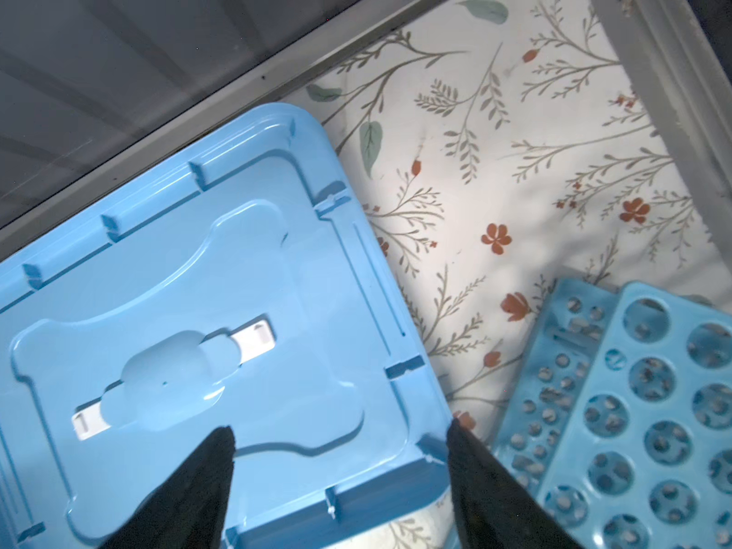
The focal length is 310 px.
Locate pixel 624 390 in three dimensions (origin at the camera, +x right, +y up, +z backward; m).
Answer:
(0.103, -0.044, -0.134)

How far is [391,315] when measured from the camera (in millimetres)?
187

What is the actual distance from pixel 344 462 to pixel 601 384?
0.472ft

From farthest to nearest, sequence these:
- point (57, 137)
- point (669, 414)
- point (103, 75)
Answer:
point (57, 137) → point (103, 75) → point (669, 414)

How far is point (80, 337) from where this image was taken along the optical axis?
20.9 centimetres

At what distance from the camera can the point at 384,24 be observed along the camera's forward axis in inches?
7.78

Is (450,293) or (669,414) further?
(450,293)

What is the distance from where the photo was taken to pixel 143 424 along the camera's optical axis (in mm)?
206

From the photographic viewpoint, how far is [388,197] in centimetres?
19.5

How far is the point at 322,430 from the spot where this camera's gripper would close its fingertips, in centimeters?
11.3

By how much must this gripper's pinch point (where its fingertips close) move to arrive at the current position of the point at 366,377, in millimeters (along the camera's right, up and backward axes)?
(8, -11, -98)

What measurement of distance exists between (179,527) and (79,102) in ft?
0.786

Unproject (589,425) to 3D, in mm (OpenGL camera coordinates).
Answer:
(92, -59, -138)

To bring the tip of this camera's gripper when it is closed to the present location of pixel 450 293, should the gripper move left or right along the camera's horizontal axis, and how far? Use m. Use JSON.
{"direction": "right", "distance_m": 0.060}

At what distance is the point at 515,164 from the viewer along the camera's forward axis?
0.623 ft

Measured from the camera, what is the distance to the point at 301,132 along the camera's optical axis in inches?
7.36

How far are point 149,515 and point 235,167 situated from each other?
180 mm

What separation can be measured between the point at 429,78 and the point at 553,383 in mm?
182

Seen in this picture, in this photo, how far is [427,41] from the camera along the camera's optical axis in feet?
0.628

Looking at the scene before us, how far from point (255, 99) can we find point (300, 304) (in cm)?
14.2

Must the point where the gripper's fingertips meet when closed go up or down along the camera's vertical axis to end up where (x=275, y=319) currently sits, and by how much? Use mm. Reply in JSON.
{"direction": "up", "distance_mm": 21}

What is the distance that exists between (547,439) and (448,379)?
0.060 metres

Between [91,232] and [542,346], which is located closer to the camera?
[542,346]

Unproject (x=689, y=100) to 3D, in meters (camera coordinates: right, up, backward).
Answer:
(0.183, 0.093, -0.190)

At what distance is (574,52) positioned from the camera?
18.6 cm

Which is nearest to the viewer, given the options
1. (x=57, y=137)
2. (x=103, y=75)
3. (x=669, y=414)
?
(x=669, y=414)
